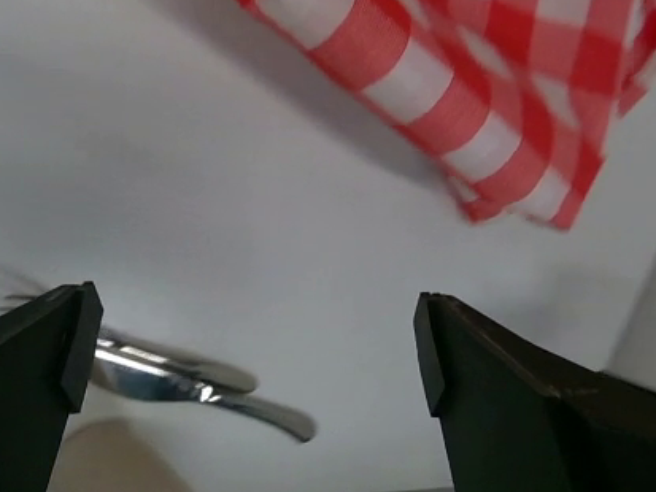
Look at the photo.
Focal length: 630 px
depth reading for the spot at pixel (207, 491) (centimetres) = 44
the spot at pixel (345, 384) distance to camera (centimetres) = 49
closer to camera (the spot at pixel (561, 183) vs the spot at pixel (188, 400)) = spot at pixel (561, 183)
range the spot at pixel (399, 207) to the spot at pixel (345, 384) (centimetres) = 15
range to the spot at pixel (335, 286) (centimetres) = 45
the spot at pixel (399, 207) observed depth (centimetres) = 46
